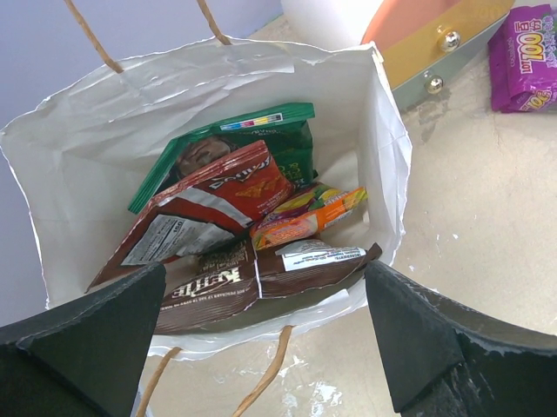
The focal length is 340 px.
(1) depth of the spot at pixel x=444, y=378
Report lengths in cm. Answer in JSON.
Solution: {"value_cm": 7.9}
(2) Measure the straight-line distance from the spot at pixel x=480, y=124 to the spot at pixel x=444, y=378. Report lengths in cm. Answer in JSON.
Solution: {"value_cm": 49.4}
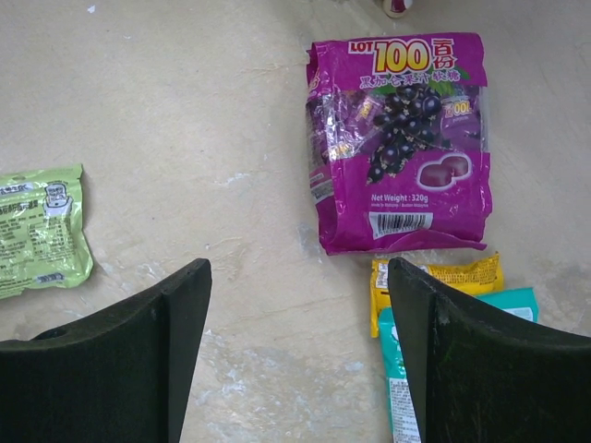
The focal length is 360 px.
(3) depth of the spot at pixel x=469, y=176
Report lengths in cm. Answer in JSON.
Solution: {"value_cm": 26.5}
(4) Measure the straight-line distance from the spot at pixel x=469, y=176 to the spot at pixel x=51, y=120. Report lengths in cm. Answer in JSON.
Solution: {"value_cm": 33.6}
